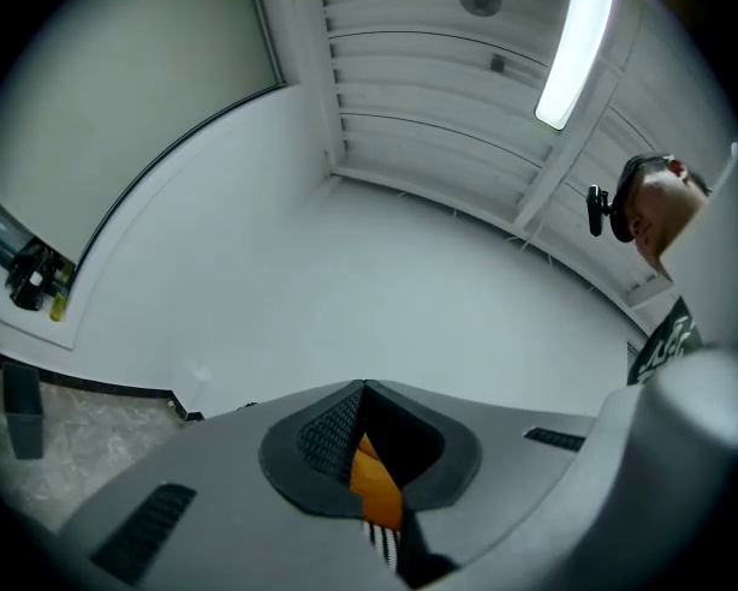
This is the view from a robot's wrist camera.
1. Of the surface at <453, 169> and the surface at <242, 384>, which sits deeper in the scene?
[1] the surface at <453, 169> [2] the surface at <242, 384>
1
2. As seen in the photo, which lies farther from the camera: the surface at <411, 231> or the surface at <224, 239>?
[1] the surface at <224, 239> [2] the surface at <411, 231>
2
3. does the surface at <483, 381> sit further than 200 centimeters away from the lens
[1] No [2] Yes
1
